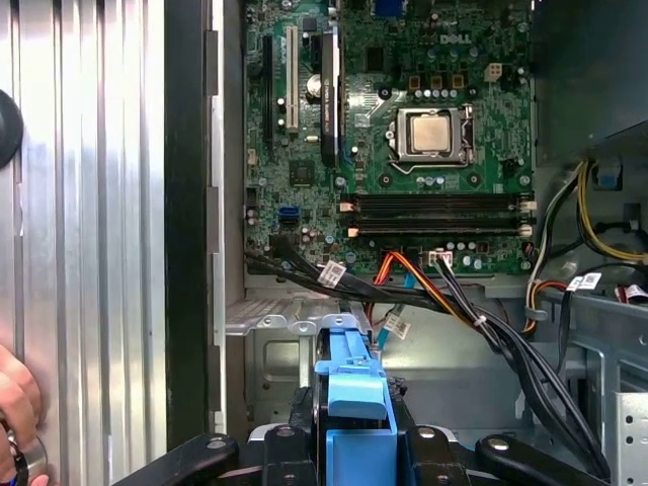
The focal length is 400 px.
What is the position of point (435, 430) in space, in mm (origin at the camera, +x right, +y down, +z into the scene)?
(31, 50, 110)

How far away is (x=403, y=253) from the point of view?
336mm

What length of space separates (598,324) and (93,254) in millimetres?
407

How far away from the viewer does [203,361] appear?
0.611 ft

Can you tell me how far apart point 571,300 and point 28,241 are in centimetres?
45.8

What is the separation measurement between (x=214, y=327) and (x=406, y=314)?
0.210 m

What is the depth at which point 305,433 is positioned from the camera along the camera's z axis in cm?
10.7

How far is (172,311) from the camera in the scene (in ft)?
0.610

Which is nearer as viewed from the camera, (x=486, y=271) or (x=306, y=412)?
(x=306, y=412)

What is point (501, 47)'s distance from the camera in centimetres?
34.2

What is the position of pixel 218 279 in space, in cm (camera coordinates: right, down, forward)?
(-5.1, 1.6, 19.3)

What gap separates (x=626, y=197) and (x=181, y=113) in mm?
371

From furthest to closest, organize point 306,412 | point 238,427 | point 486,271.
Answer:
point 486,271 > point 238,427 > point 306,412

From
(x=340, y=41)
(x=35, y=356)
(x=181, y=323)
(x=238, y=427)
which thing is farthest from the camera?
(x=35, y=356)

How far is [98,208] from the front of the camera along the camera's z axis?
36.5 cm

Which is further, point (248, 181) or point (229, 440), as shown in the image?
point (248, 181)

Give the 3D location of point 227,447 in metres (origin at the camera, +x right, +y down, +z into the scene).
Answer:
(-0.024, 0.050, 0.100)

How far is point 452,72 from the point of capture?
1.123ft

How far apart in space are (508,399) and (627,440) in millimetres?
168

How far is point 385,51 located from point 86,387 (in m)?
0.404

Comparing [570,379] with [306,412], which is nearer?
[306,412]

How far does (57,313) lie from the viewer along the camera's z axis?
0.366 m

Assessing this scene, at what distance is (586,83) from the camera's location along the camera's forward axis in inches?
10.99
